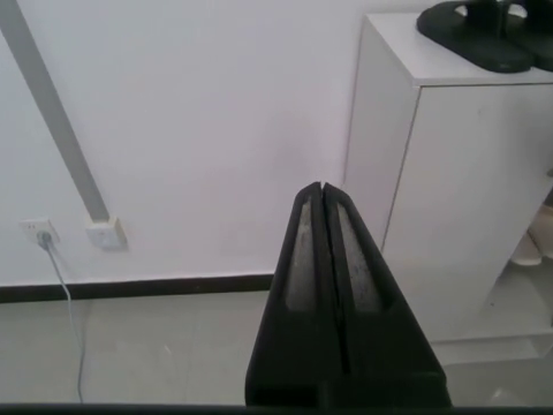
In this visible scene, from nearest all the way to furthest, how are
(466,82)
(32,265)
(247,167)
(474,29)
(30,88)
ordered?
1. (466,82)
2. (474,29)
3. (30,88)
4. (247,167)
5. (32,265)

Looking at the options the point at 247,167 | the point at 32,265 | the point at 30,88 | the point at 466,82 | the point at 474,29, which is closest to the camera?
the point at 466,82

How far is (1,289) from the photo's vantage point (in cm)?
107.5

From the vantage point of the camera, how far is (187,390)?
3.036 feet

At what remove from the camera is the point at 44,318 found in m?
1.071

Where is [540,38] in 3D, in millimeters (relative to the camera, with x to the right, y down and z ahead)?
(344, -220, 479)

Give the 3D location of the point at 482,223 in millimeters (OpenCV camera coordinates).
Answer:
(321, 24, 577)

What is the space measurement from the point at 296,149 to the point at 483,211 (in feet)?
1.269

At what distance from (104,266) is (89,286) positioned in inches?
3.86

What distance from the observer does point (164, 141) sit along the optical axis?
2.561 ft

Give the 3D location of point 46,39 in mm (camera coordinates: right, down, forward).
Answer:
(-383, -280, 649)

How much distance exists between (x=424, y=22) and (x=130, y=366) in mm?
989

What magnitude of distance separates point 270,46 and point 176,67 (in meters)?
0.169

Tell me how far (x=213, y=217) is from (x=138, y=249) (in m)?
0.229

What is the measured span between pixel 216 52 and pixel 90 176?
39.0cm

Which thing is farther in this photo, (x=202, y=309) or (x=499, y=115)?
(x=202, y=309)

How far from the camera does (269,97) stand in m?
0.726

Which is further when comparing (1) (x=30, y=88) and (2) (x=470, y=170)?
(1) (x=30, y=88)

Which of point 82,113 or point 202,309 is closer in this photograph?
point 82,113

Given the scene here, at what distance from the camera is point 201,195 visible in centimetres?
87.7

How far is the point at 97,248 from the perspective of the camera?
3.223 feet

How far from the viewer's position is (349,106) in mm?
742

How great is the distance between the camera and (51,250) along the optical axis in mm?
982
